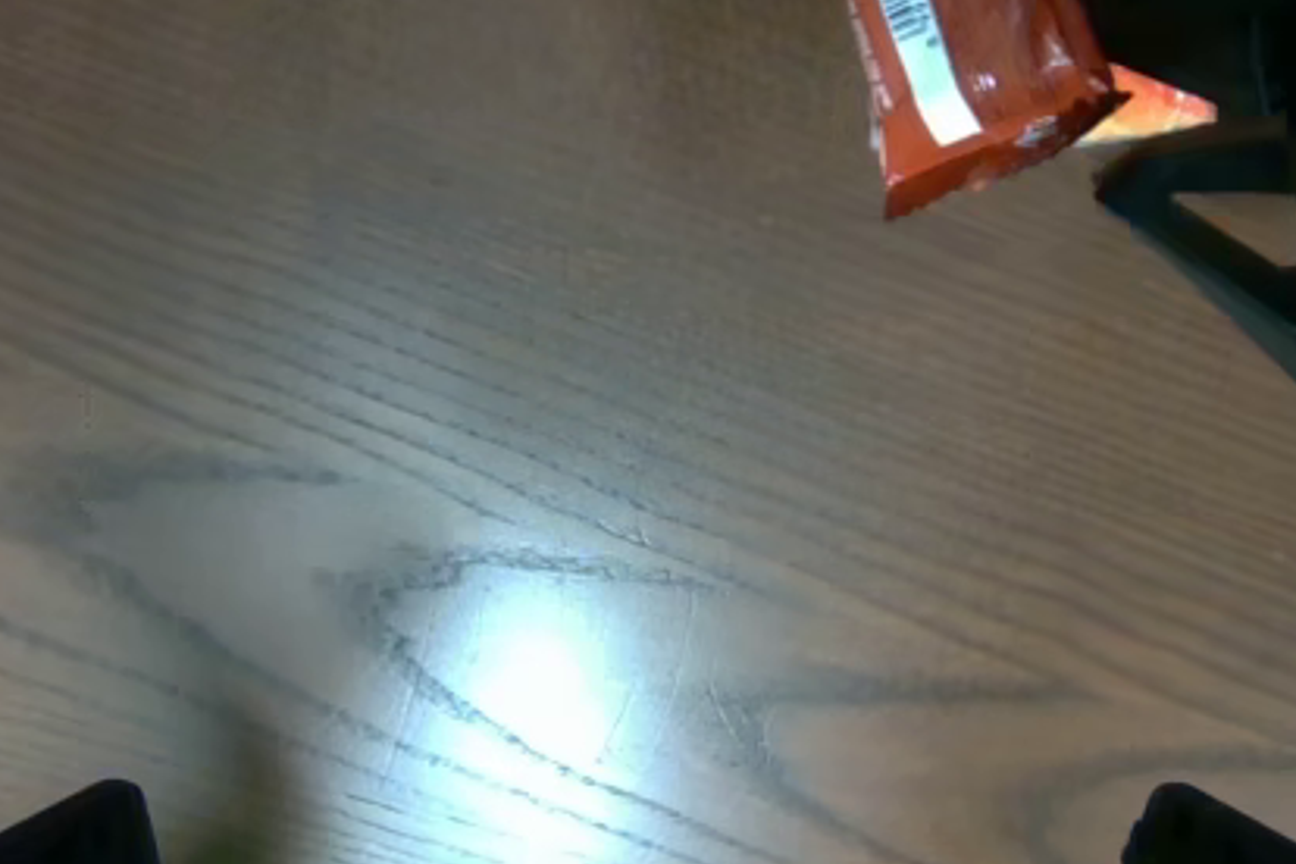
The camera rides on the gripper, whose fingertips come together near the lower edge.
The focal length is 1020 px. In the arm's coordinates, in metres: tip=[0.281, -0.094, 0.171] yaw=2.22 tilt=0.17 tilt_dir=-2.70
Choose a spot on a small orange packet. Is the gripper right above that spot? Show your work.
Small orange packet: pixel (987, 70)
Where the gripper would land: (608, 412)
Offset right in the picture ~ 0.064 m
Offset up in the picture ~ 0.077 m
Picture right, in the arm's axes = (cos(yaw), sin(yaw)) = (cos(2.22), sin(2.22)) = (-0.605, 0.797)
Picture up, in the arm's axes = (-sin(yaw), cos(yaw)) = (-0.797, -0.605)
Move = offset right * picture right + offset up * picture up = 0.064 * (-0.605, 0.797) + 0.077 * (-0.797, -0.605) = (-0.100, 0.004) m
Target = tip + move = (0.281, -0.094) + (-0.100, 0.004) = (0.181, -0.090) m
Distance to move = sqrt((-0.100)**2 + 0.004**2) = 0.100 m
Lined up (within 0.02 m)? 0.100 >= 0.02, so no
